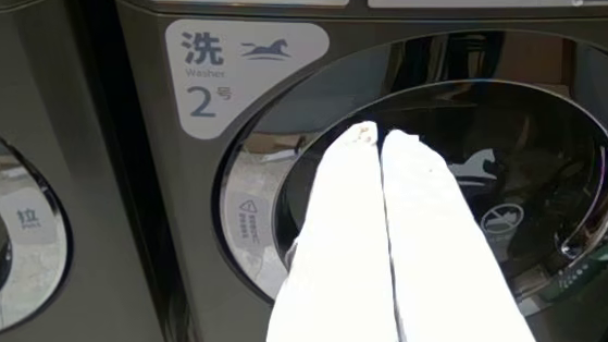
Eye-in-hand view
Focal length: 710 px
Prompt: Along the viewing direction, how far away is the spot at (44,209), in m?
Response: 0.863 m, roughly.

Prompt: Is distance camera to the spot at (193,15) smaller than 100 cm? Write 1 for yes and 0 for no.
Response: 1

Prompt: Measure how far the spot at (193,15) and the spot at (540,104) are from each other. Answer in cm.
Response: The distance is about 36.6 cm.

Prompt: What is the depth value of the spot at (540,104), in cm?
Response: I'd say 75.2 cm.

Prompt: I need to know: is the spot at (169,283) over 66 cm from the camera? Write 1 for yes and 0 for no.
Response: 1

